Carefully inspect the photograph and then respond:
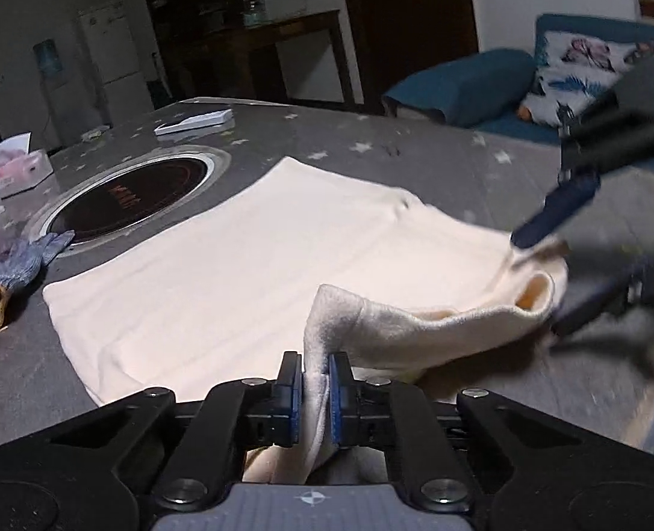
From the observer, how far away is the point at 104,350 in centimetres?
26.4

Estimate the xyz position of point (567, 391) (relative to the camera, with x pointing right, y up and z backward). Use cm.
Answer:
(11.6, -6.1, -18.7)

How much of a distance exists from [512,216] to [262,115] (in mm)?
540

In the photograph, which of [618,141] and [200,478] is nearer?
[200,478]

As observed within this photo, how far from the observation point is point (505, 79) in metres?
1.381

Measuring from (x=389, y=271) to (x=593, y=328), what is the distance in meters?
0.130

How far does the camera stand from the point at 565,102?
4.224ft

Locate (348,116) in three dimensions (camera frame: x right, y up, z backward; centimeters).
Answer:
(3.2, 21.8, -63.4)

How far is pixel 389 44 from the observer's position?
2356mm

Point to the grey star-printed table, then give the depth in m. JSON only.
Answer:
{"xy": [372, 138], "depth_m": 0.532}

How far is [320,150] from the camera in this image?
0.528 metres

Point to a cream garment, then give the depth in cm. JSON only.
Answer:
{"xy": [252, 264], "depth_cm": 32.5}

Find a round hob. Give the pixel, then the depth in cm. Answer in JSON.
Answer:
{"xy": [131, 198], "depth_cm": 54.4}

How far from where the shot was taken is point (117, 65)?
3863 mm

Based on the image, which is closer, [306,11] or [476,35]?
[476,35]

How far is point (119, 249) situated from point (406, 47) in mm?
2335

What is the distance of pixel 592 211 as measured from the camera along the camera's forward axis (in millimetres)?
307

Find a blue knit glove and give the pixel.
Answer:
[5, 276]

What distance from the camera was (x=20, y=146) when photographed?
0.722 meters

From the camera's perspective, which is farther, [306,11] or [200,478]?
[306,11]

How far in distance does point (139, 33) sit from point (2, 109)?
171.7 centimetres
